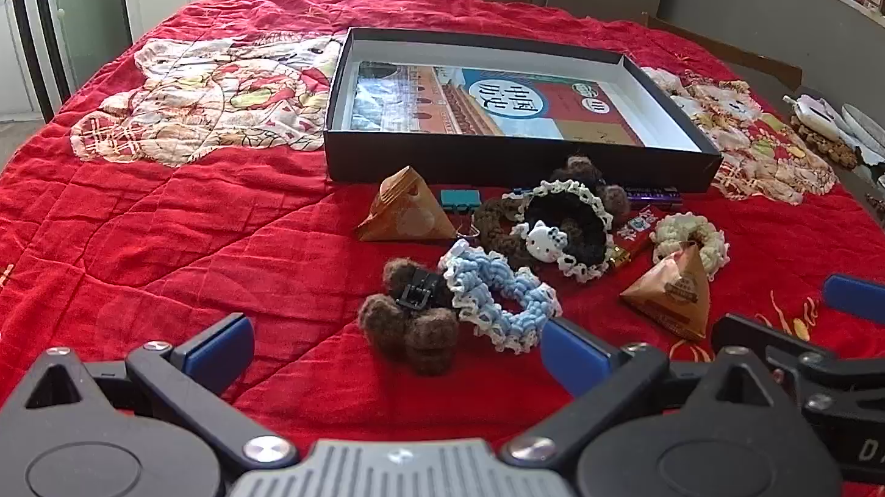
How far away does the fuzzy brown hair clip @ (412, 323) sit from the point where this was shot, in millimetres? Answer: 195 millimetres
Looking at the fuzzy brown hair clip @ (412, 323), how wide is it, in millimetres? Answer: 43 millimetres
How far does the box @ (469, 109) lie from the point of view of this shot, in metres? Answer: 0.394 metres
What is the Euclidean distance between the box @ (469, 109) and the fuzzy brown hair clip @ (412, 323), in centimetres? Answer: 24.9 centimetres
